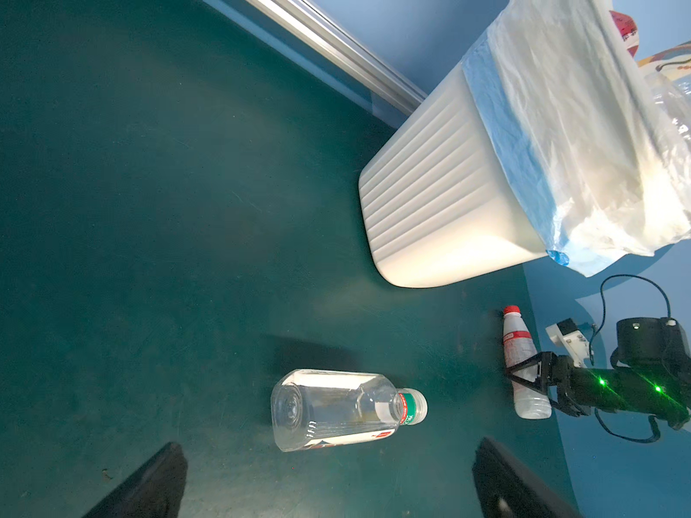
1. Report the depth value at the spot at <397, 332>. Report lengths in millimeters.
423 mm.
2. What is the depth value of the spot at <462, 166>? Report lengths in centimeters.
32.1 cm.
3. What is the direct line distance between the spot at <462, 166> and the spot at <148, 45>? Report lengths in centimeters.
36.4 cm.
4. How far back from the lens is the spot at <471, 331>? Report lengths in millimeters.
543 mm.
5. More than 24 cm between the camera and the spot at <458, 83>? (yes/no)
Yes.
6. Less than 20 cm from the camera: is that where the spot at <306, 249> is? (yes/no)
No.
